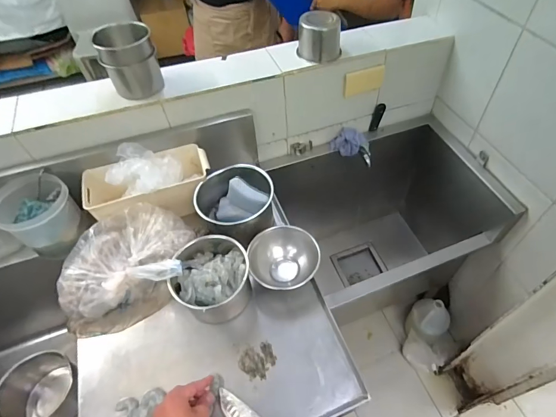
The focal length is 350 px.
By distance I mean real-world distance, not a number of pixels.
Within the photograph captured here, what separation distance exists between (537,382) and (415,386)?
450 mm

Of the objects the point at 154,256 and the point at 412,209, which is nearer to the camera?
the point at 154,256

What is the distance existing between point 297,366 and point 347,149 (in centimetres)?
62.4

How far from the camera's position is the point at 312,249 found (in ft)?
2.482

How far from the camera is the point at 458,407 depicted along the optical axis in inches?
49.95

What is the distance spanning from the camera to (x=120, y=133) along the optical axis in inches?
33.96

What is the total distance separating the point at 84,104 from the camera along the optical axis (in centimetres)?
85.1

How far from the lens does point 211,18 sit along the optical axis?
1.456 meters

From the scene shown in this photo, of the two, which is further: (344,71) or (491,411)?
(491,411)

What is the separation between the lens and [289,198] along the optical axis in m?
1.150

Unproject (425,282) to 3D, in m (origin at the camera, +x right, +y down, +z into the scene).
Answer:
(0.618, 0.308, 1.413)

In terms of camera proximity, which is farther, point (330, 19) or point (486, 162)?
point (486, 162)

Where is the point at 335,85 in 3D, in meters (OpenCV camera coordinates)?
(0.155, -0.328, 0.921)

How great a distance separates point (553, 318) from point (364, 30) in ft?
2.966

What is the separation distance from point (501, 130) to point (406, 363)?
99.7 cm

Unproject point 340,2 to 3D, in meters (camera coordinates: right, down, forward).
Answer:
(0.217, -0.708, 1.184)

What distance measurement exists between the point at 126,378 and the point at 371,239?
42.77 inches

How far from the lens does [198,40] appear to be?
1567mm

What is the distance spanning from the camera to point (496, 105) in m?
0.863

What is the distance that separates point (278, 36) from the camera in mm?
1574

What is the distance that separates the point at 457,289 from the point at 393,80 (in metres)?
0.828

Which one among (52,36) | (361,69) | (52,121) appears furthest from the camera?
(52,36)

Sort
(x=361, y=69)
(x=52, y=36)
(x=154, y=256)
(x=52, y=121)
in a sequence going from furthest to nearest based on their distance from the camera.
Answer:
(x=52, y=36)
(x=361, y=69)
(x=52, y=121)
(x=154, y=256)
